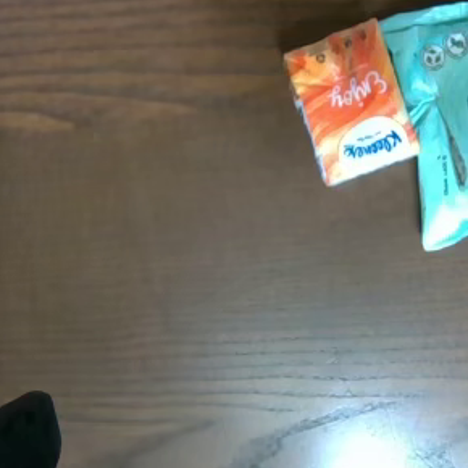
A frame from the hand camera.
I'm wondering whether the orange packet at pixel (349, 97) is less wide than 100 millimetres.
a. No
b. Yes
b
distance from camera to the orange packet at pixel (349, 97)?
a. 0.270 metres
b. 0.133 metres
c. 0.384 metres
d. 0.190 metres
a
